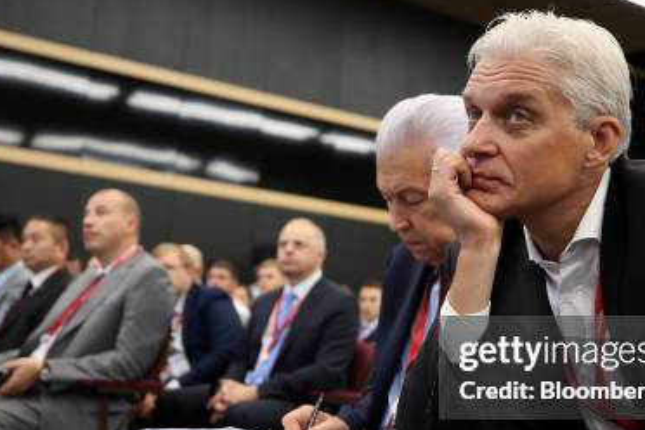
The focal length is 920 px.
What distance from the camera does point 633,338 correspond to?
110cm

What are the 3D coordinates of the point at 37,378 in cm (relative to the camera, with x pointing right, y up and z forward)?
(-100, -58, 324)

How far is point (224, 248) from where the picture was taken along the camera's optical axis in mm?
8979

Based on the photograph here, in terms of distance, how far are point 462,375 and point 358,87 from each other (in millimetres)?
8932

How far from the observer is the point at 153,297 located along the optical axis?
3426 millimetres

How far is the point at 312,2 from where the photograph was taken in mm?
9689

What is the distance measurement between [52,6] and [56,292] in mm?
5156

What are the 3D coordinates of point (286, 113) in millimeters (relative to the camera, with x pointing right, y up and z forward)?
(-365, 1044, 9557)

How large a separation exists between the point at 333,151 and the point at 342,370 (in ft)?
19.9

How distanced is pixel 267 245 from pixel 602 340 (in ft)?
26.0

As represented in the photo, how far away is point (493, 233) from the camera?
123 cm

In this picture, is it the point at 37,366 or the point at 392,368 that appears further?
the point at 37,366

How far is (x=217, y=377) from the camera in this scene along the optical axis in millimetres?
4400

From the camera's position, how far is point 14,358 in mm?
3615

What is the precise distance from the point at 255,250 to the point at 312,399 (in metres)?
5.07

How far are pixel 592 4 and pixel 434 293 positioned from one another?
8.19m

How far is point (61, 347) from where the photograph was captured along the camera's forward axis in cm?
343

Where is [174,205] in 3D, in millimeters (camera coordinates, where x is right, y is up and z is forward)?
(-1399, 88, 8739)

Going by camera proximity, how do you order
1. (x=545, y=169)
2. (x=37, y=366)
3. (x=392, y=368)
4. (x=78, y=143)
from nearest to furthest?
1. (x=545, y=169)
2. (x=392, y=368)
3. (x=37, y=366)
4. (x=78, y=143)

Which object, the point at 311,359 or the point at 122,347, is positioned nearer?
the point at 122,347

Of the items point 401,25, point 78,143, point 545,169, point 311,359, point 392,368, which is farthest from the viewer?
point 401,25

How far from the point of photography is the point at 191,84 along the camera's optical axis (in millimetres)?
8952

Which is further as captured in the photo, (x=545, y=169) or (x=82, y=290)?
(x=82, y=290)
